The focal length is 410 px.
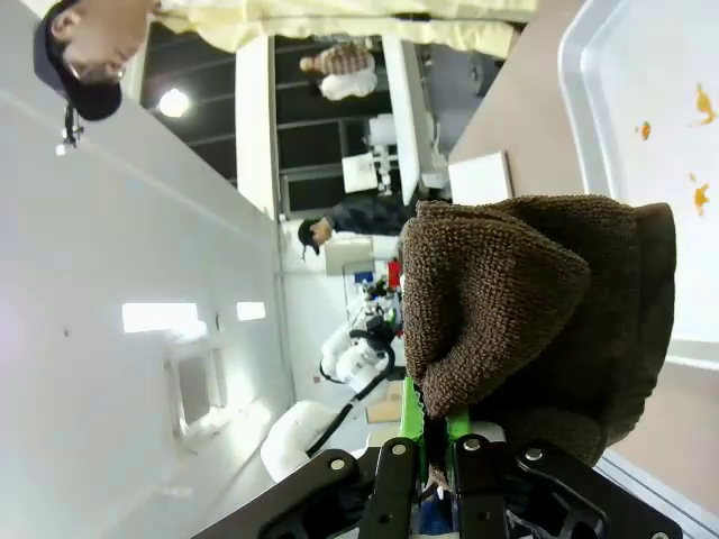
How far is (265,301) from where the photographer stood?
5376mm

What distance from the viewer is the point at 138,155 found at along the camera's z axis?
2.550m

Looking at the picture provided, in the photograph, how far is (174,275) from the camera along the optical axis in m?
2.964

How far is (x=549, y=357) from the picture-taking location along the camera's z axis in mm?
117

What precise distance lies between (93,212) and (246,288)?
276.1 cm

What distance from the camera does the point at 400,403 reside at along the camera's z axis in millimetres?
3253

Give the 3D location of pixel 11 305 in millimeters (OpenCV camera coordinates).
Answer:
(-1451, 101, 1306)

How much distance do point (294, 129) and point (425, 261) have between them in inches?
269.71

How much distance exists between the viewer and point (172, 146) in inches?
122.05

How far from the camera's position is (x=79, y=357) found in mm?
1732

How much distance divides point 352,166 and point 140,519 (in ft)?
15.009

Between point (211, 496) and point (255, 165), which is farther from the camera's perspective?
point (255, 165)

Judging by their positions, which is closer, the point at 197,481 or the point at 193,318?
the point at 197,481

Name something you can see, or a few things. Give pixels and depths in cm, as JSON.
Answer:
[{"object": "brown cloth", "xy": [528, 302], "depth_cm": 9.7}]

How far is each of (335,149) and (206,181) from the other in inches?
121.97

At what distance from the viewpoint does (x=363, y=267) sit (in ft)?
20.366

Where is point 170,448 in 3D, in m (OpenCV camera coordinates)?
(-1.247, 1.133, 2.447)

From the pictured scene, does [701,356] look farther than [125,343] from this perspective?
No
